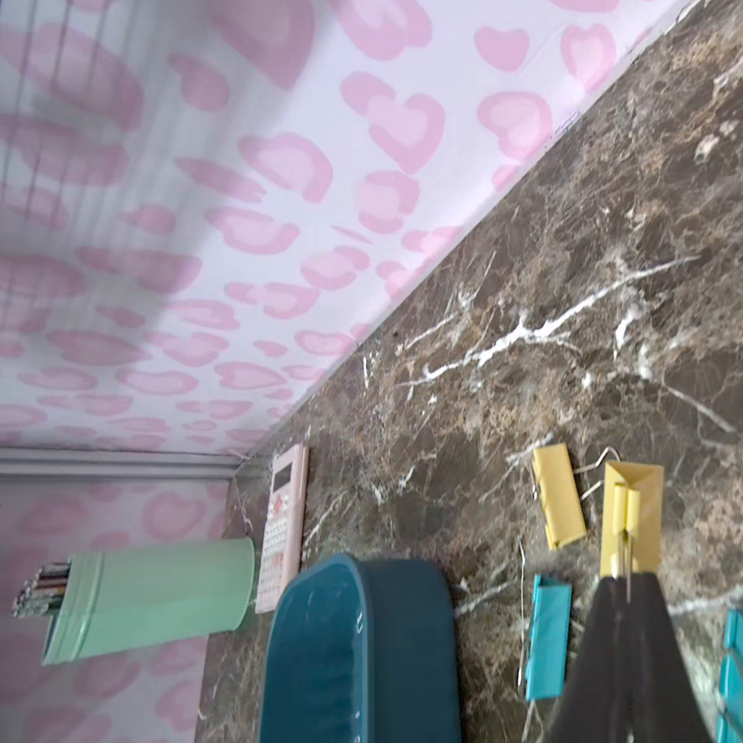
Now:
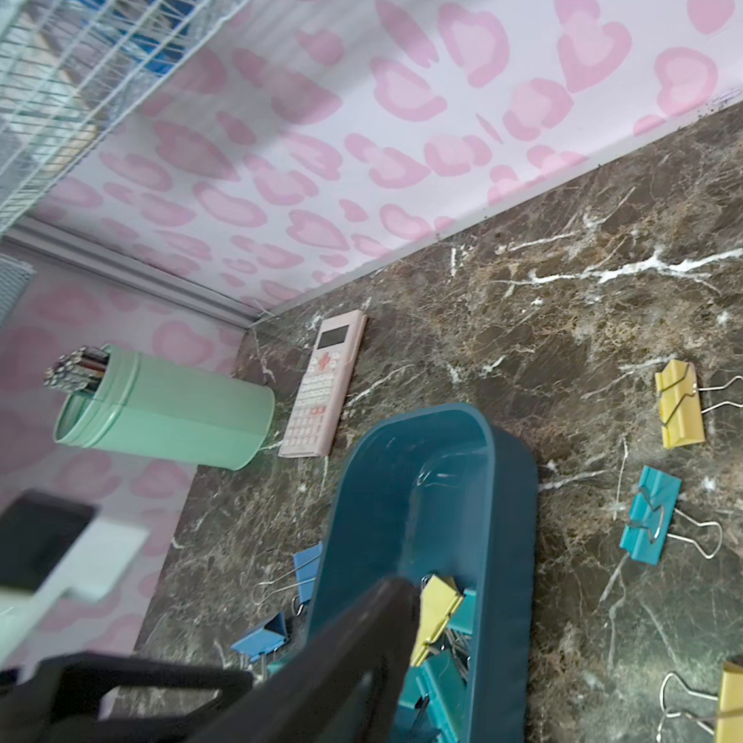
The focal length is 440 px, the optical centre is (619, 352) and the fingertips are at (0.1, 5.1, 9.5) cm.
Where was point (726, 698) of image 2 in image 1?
out of view
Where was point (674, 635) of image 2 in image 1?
out of view
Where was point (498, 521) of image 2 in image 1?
[382, 688]
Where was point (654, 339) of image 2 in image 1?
[531, 420]
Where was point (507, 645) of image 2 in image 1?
out of view
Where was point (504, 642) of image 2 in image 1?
out of view
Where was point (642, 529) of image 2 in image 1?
[536, 655]
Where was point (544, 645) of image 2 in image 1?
out of view
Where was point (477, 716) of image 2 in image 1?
out of view
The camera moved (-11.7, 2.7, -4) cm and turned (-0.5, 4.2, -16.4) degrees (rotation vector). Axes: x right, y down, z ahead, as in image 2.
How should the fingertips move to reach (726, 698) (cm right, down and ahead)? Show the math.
Same point in image 1: out of view, so can't triangulate
Depth by eye ≈ 21.7 cm
Right of the camera ≈ 5.3 cm
Down from the camera ≈ 15.9 cm
Offset = (right, down, depth) - fingertips = (5.3, 15.9, 21.7) - (0.1, 5.1, 9.5) = (5.2, 10.8, 12.2) cm
If I closed now, would that point be between the fingertips? no
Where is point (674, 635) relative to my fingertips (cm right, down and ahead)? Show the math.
Same point in image 1: out of view, so can't triangulate
Depth by eye ≈ 25.6 cm
Right of the camera ≈ 3.2 cm
Down from the camera ≈ 15.4 cm
Offset = (right, down, depth) - fingertips = (3.2, 15.4, 25.6) - (0.1, 5.1, 9.5) = (3.1, 10.3, 16.1) cm
If I closed now, would that point be between the fingertips? no
